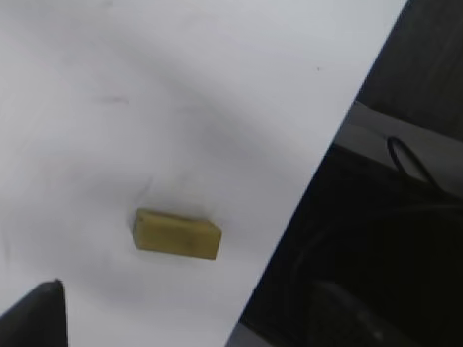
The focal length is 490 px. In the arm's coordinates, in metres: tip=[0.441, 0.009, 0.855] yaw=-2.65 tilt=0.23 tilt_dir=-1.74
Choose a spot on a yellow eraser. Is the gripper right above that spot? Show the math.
Yellow eraser: at (176, 234)
Spot straight below the gripper: (157, 235)
Gap right in the image ≈ 0.007 m
Gap up in the image ≈ 0.001 m
Image right, in the arm's axes = (cos(yaw), sin(yaw)) = (cos(-2.65), sin(-2.65)) = (-0.882, -0.472)
Image up, in the arm's axes = (-sin(yaw), cos(yaw)) = (0.472, -0.882)
Move = gap right * image right + gap up * image up = 0.007 * (-0.882, -0.472) + 0.001 * (0.472, -0.882) = (-0.006, -0.004) m
Target = tip + move = (0.441, 0.009) + (-0.006, -0.004) = (0.435, 0.005) m
Length of the move = sqrt((-0.006)^2 + (-0.004)^2) = 0.007 m
Lined up (within 0.02 m)? 0.007 < 0.02, so yes
